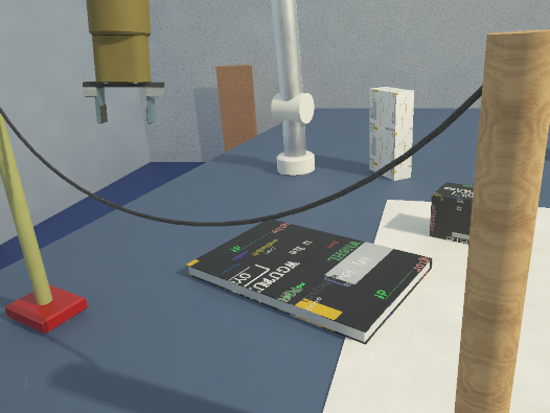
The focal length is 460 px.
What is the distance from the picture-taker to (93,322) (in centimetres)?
47.0

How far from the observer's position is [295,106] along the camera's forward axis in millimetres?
839

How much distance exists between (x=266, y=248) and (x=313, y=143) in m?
0.604

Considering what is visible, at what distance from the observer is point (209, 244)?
628mm

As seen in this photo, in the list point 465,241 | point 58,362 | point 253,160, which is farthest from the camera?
point 253,160

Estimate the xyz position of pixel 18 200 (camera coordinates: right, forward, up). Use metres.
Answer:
(-0.248, 0.435, 0.006)

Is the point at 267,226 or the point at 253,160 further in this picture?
the point at 253,160

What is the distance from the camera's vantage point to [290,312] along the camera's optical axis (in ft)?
1.504

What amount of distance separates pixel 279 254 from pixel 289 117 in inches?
14.99

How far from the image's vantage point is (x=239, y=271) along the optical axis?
1.704ft

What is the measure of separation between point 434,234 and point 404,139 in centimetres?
25.8

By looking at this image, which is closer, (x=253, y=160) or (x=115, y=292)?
(x=115, y=292)

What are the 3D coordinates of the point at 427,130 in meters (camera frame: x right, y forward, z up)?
(0.393, 1.180, 0.197)

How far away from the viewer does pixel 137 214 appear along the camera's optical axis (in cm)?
34.9

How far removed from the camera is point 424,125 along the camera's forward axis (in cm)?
122.9

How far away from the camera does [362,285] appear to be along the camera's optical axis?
0.474 m

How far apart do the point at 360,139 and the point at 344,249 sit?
24.96 inches
